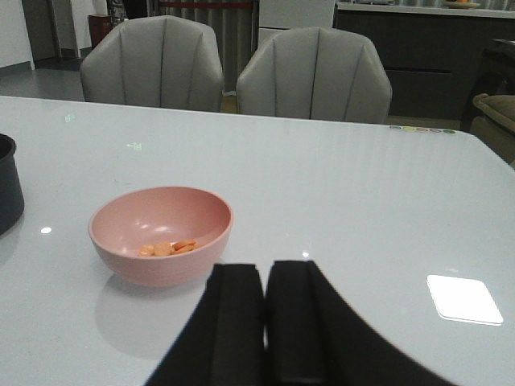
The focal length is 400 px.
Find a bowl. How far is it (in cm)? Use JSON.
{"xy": [163, 213], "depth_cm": 44.0}
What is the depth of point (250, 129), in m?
0.823
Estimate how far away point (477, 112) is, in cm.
157.1
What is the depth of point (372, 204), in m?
0.547
